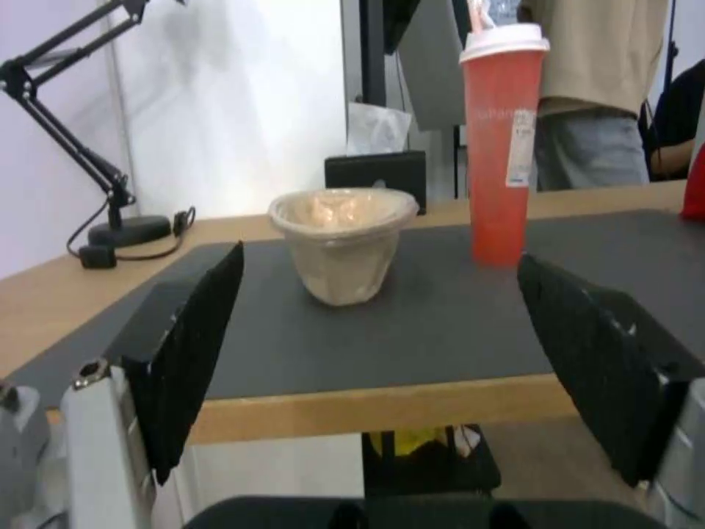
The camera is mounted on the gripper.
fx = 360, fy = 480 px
Q1. Would you say the spot at pixel 475,189 lies more than 0.2 m from where the camera is? Return a boolean.
A1. true

Q2. Guess how far the spot at pixel 431,404 is from the lens. Give it in meters.
A2. 0.247

Q3. Figure out whether the spot at pixel 390,478 or the spot at pixel 458,162 is nearer the camera.
A3. spot at pixel 390,478

